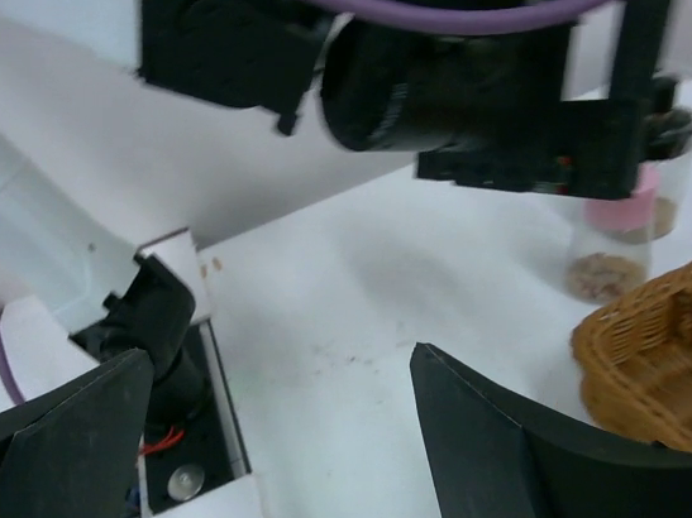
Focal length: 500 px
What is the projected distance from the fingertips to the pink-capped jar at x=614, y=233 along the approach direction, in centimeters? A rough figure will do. 20 centimeters.
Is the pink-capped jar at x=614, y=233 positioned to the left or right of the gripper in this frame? Right, I think.
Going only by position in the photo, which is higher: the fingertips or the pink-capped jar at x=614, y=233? The pink-capped jar at x=614, y=233 is higher in the photo.
